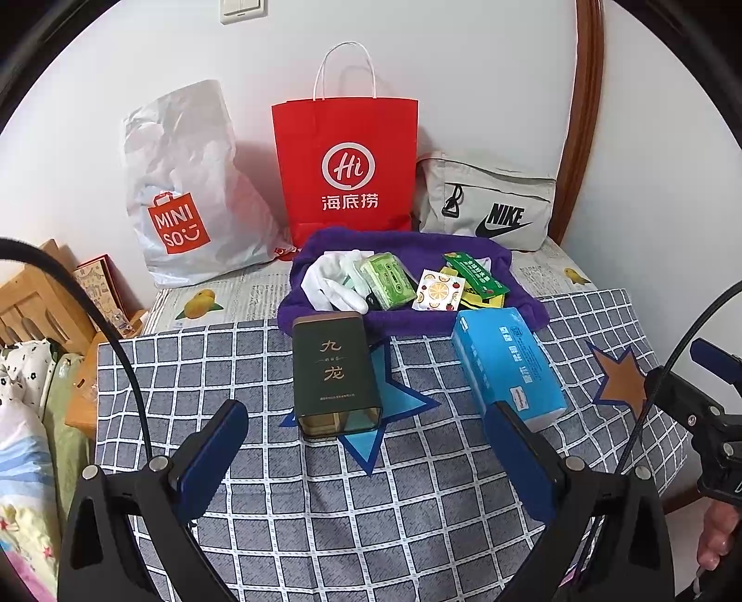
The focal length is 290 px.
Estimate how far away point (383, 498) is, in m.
0.24
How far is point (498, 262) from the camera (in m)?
0.46
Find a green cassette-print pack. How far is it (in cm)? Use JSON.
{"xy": [389, 280], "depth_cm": 38.4}
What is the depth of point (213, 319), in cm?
39.2
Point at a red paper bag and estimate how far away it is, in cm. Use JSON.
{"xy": [346, 167], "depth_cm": 41.6}
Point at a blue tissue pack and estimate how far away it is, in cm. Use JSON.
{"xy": [505, 366], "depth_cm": 27.8}
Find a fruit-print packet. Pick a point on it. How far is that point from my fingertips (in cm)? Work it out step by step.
Where the fingertips would meet: pixel (365, 396), depth ≈ 13.1 cm
Fruit-print packet: pixel (438, 290), depth ≈ 39.8 cm
Ahead = object depth - fingertip depth = 39.8 - 13.1 = 26.7 cm
Right of the fingertips ≈ 10.3 cm
Down from the fingertips ≈ -8.0 cm
Distance = √(ahead² + right² + down²) = √(26.7² + 10.3² + (-8.0)²) = 29.7 cm
